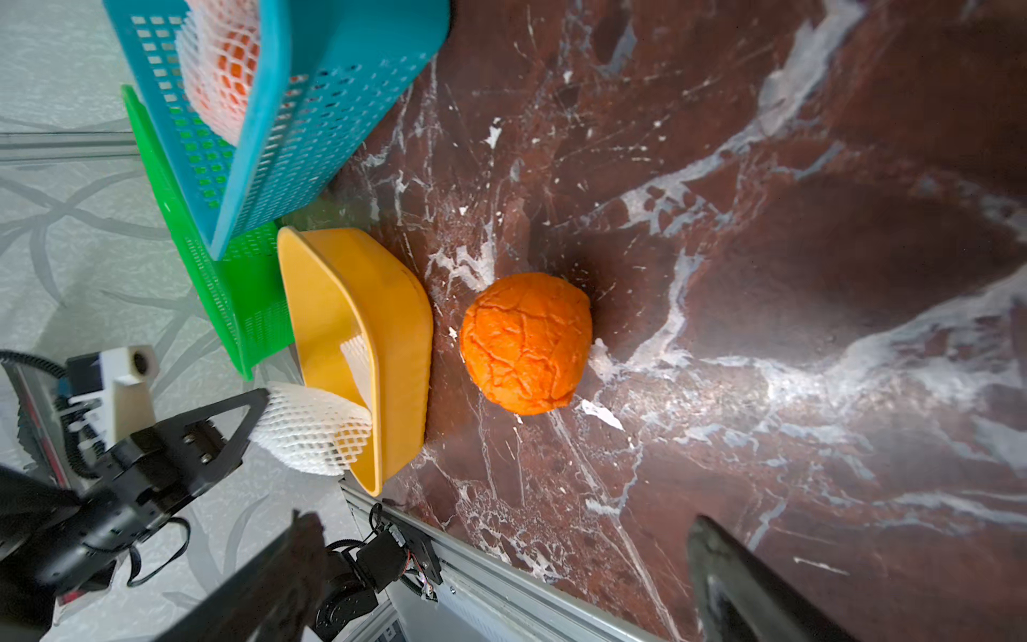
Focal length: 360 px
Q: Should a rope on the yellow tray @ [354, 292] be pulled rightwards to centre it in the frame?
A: Yes.
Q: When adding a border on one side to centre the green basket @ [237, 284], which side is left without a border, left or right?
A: Right.
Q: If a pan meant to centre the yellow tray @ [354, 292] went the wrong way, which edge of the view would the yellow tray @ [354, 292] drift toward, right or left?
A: Left.
